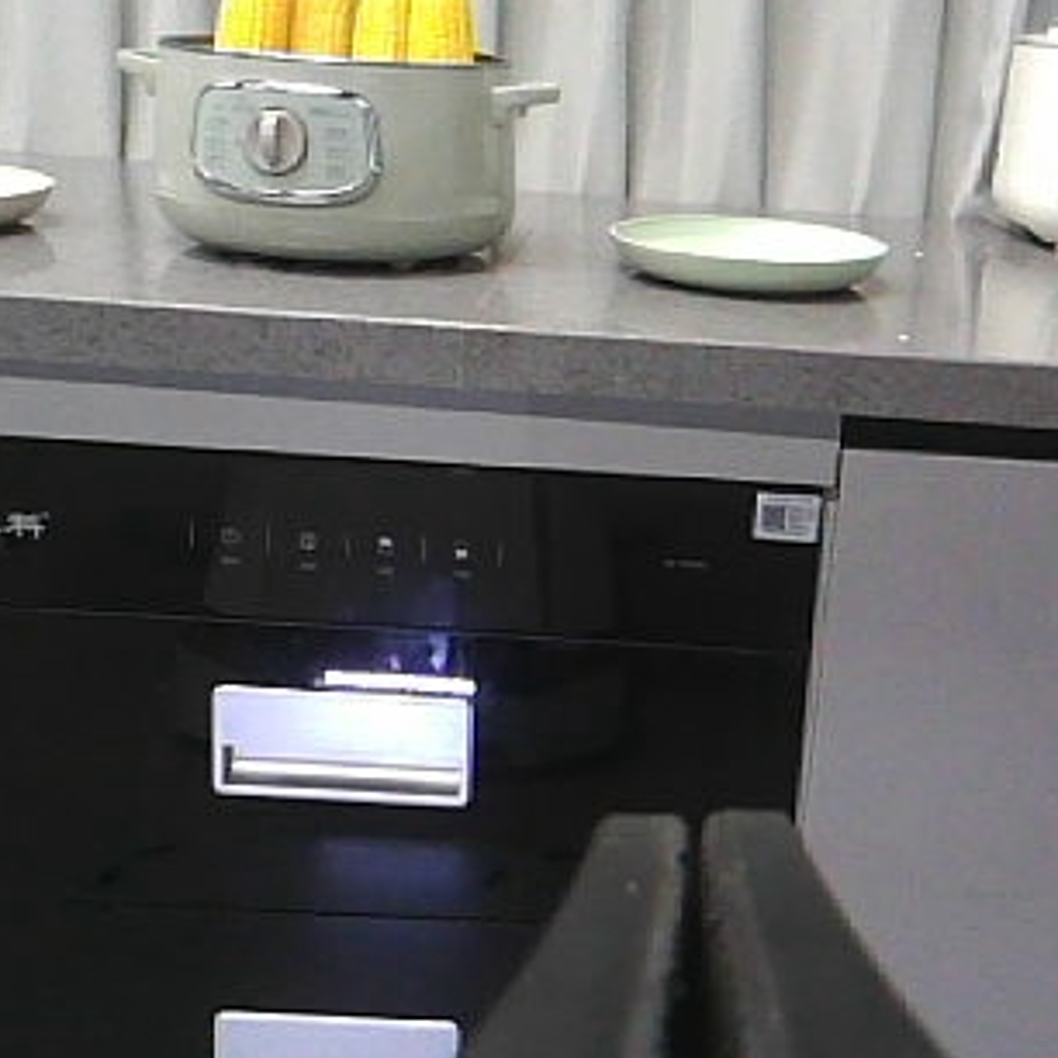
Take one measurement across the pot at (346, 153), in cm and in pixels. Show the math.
Physical size ≈ 22.9 cm
Opposite edges: (158, 141), (510, 165)
Size in pixels = √((510 − 158)² + (165 − 141)²) = 353 px
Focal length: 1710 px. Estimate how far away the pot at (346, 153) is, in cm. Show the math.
Depth = focal length × physical size / size in pixels = 1710 × 22.9 / 353 = 110.9 cm
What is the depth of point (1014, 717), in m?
1.089
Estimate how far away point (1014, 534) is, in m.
1.049
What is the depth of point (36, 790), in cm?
110.6
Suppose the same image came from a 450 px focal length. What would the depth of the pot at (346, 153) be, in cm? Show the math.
Depth = focal length × physical size / size in pixels = 450 × 22.9 / 353 = 29.2 cm
